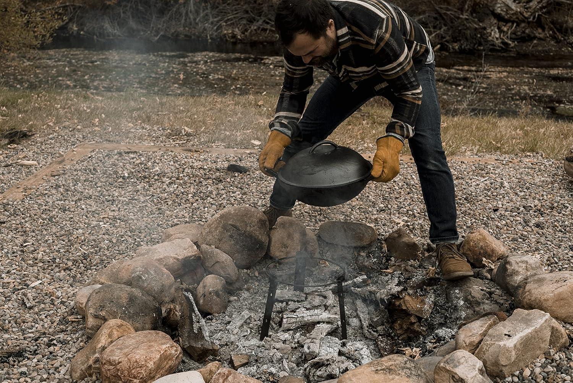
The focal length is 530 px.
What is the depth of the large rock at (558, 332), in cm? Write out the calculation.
Opposite edges: (558, 322), (556, 351)
True size ≈ 13.1 cm
Apparent size = √((558 - 556)² + (351 - 322)²) = 29 px
Depth = focal length · true size / apparent size = 530 · 13.1 / 29 = 239.4 cm
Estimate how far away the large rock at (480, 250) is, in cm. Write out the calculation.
Opposite edges: (469, 232), (502, 258)
True size ≈ 26.2 cm
Apparent size = √((502 - 469)² + (258 - 232)²) = 42 px
Depth = focal length · true size / apparent size = 530 · 26.2 / 42 = 330.6 cm
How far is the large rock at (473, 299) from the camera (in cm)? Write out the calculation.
Opposite edges: (446, 285), (501, 310)
True size ≈ 32.7 cm
Apparent size = √((501 - 446)² + (310 - 285)²) = 60 px
Depth = focal length · true size / apparent size = 530 · 32.7 / 60 = 288.9 cm
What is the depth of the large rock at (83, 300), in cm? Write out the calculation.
Opposite edges: (97, 284), (80, 314)
True size ≈ 18.8 cm
Apparent size = √((97 - 80)² + (314 - 284)²) = 34 px
Depth = focal length · true size / apparent size = 530 · 18.8 / 34 = 293.1 cm
